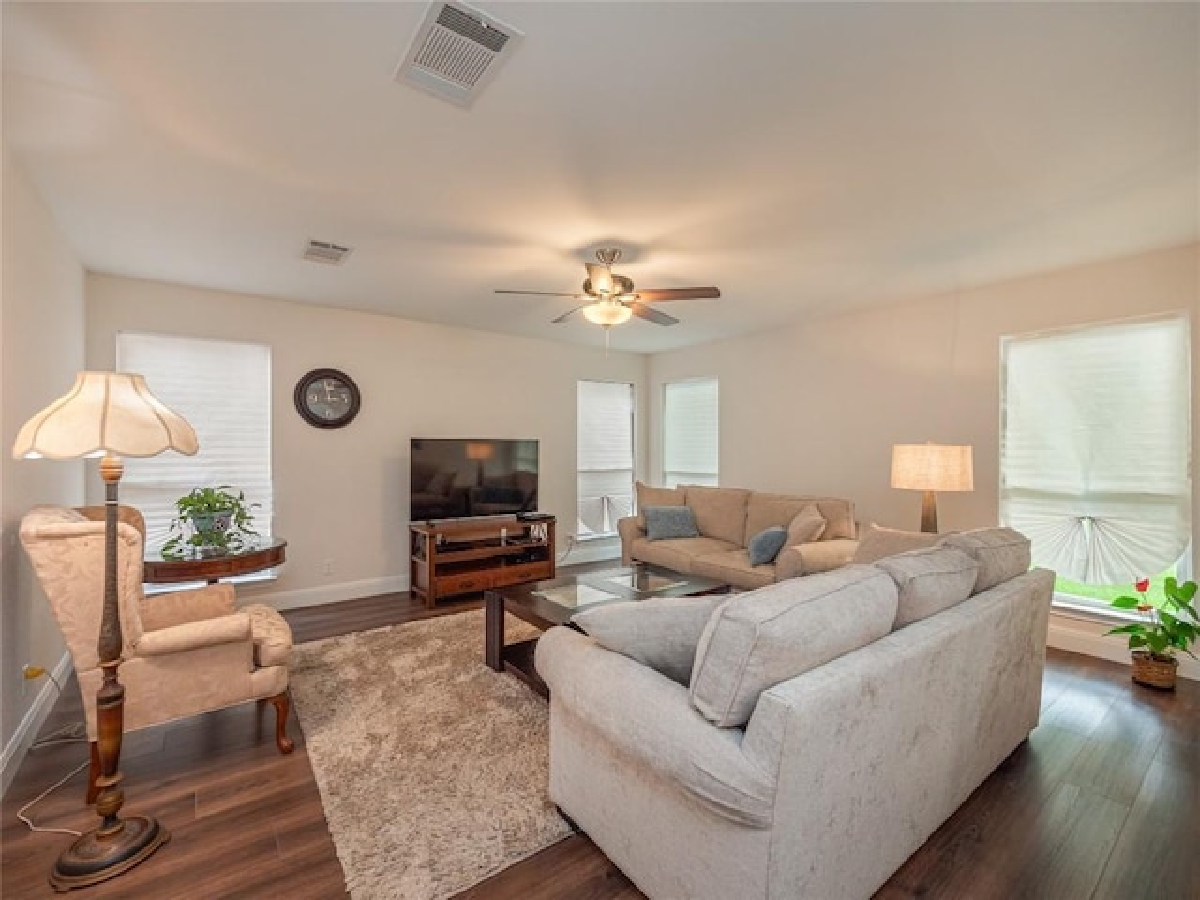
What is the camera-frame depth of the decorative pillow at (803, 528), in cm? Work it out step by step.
Edges: (808, 504), (808, 543)
Physical size across the view ≈ 29.7 cm
Size in pixels = 543 − 504 = 39 px
Focal length ≈ 510 px
Depth = focal length × physical size ÷ size in pixels = 510 × 29.7 ÷ 39 = 388.4 cm
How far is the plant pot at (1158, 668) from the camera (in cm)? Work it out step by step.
Edges: (1131, 671), (1178, 671)
Physical size across the view ≈ 26.4 cm
Size in pixels = 1178 − 1131 = 47 px
Depth = focal length × physical size ÷ size in pixels = 510 × 26.4 ÷ 47 = 286.5 cm
